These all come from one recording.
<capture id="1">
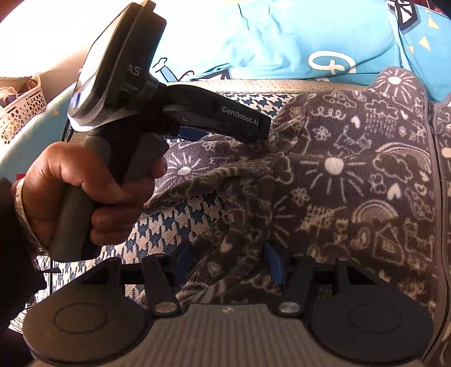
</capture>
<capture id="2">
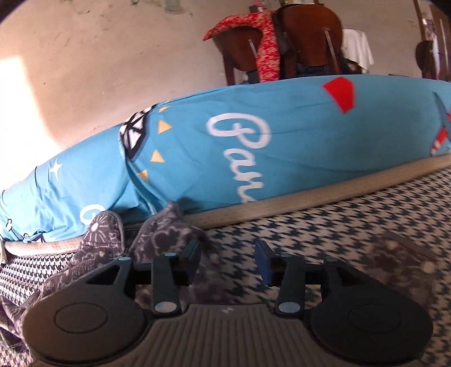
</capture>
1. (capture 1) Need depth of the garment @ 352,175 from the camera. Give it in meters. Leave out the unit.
0.150
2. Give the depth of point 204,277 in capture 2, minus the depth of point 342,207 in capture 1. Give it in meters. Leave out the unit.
0.049
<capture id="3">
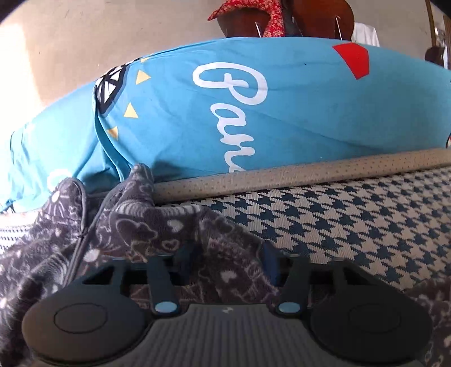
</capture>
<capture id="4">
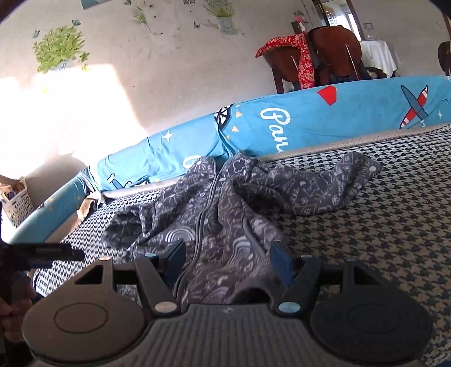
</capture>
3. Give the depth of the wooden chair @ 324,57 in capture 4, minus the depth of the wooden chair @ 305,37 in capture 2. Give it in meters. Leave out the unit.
0.254
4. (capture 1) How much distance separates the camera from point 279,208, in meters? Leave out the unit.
0.165
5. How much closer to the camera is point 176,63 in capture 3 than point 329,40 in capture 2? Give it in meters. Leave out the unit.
0.458
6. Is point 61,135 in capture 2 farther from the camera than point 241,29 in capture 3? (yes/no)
no
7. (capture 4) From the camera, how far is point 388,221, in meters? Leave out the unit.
0.263
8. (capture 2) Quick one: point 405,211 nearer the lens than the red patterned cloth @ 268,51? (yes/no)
yes
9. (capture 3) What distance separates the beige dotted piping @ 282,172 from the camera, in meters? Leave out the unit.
0.233
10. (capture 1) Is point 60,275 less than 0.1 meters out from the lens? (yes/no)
no
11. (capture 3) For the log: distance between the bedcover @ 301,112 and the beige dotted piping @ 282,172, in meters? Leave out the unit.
0.074
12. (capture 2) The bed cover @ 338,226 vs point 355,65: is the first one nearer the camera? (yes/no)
yes
